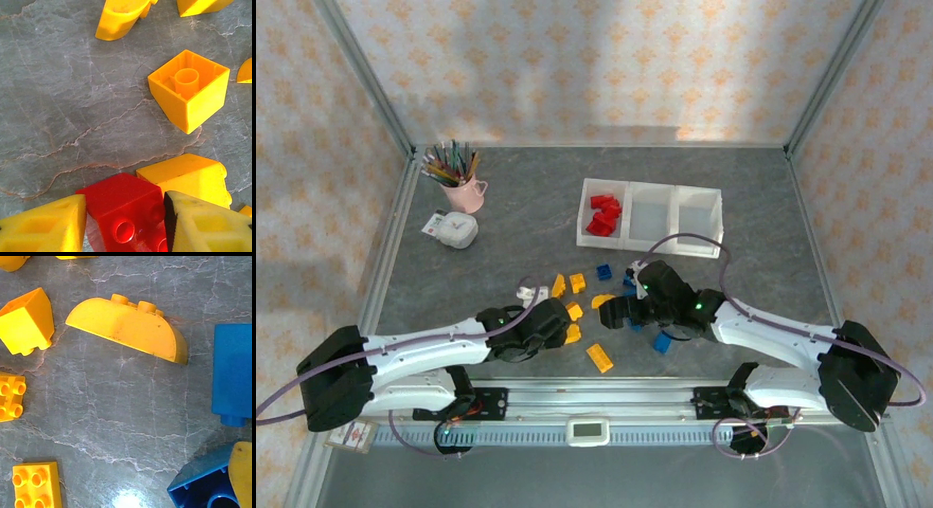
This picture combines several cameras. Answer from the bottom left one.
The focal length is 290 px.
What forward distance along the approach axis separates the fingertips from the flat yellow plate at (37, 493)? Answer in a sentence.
Counting only the direction the gripper points, the flat yellow plate at (37, 493) is ahead of the jaw tips by 5.6 cm.

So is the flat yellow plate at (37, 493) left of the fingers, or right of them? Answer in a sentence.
For alignment with the flat yellow plate at (37, 493), the direction of travel is left.

